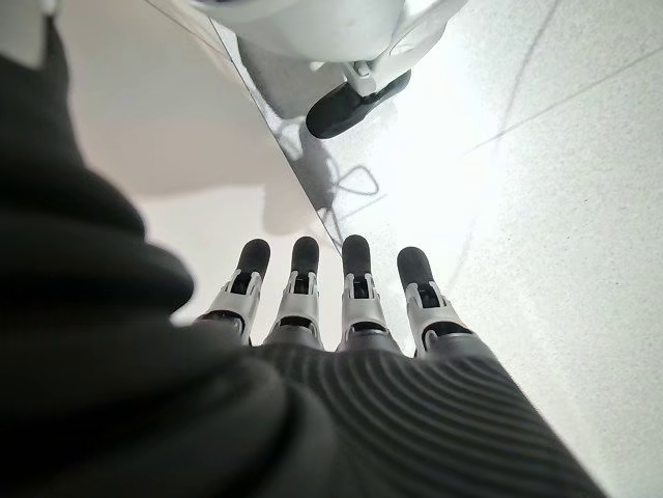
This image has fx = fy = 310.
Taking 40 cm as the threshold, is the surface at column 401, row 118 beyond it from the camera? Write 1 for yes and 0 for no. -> 1
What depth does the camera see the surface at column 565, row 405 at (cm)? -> 55.3 cm
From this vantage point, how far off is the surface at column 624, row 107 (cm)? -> 44.0 cm
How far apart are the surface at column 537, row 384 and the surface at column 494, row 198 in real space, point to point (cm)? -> 34.9 cm
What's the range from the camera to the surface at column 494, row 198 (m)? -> 0.512 m
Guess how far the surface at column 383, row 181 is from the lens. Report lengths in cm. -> 54.8 cm
